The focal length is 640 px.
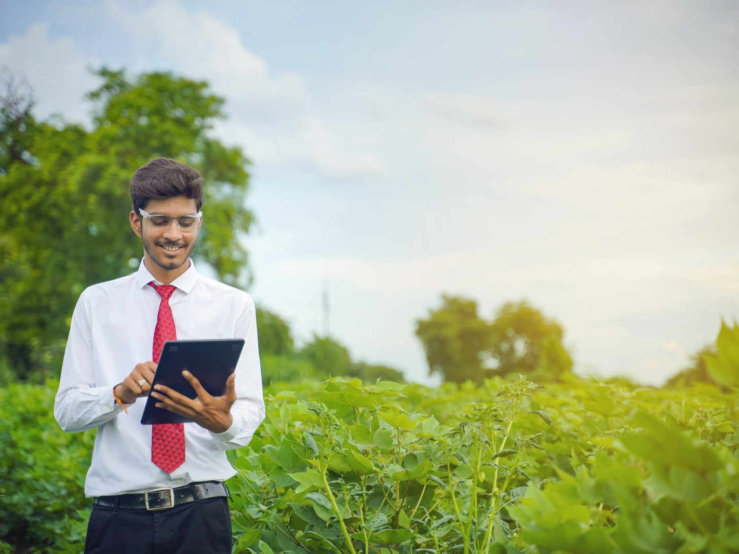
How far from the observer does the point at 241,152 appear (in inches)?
1124

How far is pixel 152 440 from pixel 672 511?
176cm

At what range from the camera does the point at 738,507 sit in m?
1.27

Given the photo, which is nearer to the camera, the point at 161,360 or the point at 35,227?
the point at 161,360

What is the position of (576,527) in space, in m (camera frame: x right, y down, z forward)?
(0.35, 0.42, 1.09)

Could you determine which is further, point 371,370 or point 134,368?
point 371,370

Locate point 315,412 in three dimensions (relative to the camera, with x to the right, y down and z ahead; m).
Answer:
(-0.17, 0.43, 2.06)

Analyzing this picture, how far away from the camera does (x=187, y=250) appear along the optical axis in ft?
8.23

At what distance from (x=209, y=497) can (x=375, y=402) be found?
74 centimetres

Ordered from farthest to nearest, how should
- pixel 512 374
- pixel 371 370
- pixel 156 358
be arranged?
pixel 371 370
pixel 512 374
pixel 156 358

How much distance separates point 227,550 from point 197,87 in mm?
27453

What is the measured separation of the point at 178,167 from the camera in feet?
8.40

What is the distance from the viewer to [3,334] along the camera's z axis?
25.3 meters

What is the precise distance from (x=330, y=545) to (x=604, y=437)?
92 cm

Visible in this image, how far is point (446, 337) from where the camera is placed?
40.3m

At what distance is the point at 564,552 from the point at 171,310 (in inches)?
69.7

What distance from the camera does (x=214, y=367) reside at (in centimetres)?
206

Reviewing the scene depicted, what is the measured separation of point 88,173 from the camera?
2333cm

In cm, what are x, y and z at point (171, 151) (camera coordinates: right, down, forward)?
(-751, -475, 2438)

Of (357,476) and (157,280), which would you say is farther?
(157,280)

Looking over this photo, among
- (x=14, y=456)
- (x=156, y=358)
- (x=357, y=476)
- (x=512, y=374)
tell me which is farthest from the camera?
(x=14, y=456)

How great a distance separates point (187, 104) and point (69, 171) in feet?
18.1

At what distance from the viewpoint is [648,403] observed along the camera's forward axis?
3428 millimetres
